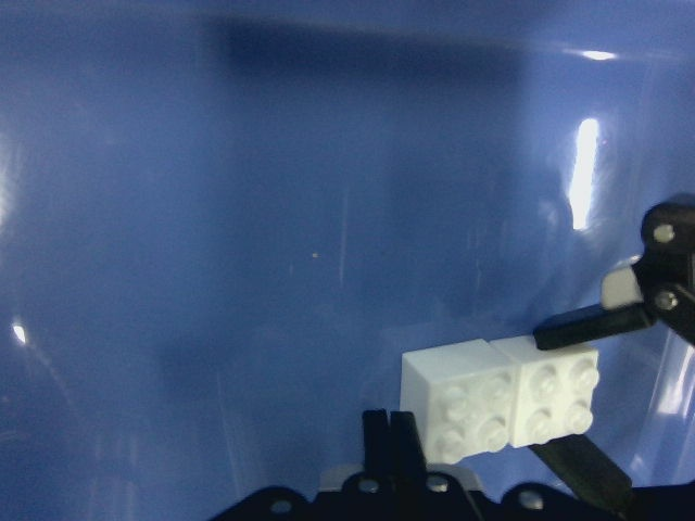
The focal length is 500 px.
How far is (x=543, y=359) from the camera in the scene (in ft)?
0.542

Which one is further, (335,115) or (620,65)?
(620,65)

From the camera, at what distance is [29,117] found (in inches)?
4.38

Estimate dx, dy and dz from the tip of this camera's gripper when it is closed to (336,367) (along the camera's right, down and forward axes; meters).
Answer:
(-0.017, -0.024, 0.001)

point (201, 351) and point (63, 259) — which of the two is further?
point (201, 351)

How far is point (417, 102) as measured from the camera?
14.3 cm

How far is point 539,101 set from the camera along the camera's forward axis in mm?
157

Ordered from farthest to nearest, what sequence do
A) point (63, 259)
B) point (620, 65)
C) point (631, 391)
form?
point (631, 391) → point (620, 65) → point (63, 259)

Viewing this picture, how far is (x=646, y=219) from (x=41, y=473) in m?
0.182

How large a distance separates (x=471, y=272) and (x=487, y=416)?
4.7 cm

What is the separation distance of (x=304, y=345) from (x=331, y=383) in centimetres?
1.8

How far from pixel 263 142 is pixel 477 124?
65 mm

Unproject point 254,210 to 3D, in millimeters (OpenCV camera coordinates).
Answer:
(-26, -14, 136)

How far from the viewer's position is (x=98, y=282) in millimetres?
127

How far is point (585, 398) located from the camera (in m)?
0.175

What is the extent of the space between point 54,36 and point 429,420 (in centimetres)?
14.0

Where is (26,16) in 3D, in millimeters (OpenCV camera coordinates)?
(-68, -52, 105)

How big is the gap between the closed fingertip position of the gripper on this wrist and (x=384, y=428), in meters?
0.019

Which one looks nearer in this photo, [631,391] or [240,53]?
[240,53]

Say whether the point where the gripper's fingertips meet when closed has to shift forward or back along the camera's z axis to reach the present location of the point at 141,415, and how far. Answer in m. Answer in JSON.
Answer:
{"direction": "back", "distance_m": 0.018}

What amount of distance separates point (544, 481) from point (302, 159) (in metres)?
0.177

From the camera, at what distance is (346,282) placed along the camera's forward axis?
153 mm

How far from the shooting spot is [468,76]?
5.75 inches

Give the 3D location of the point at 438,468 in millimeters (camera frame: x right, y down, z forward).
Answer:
(22, 52, 128)

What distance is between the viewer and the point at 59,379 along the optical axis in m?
0.131

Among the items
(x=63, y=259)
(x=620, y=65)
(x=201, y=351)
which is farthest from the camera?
(x=620, y=65)

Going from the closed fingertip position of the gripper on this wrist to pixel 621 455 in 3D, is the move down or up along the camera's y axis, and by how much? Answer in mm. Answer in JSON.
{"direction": "down", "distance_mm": 32}
